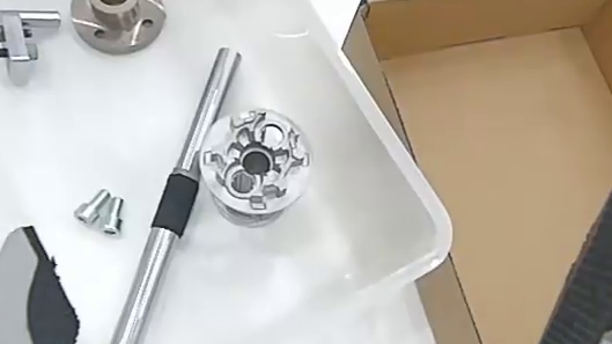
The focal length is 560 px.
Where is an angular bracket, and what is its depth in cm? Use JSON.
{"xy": [19, 33], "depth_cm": 32.3}
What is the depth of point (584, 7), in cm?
40.5
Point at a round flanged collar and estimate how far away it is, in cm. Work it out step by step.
Pixel: (116, 13)
Opposite edges: (69, 13), (166, 13)
Apparent size = 166 - 69 = 97 px
Physical size ~ 5.7 cm
Distance = focal length * physical size / apparent size = 560 * 5.7 / 97 = 32.9 cm
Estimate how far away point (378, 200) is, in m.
0.306
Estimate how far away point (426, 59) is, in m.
0.395
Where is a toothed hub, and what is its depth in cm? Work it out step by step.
Pixel: (253, 161)
Opposite edges: (231, 115), (281, 214)
Apparent size = sqrt((281 - 231)**2 + (214 - 115)**2) = 111 px
Physical size ~ 5.8 cm
Distance = focal length * physical size / apparent size = 560 * 5.8 / 111 = 29.3 cm
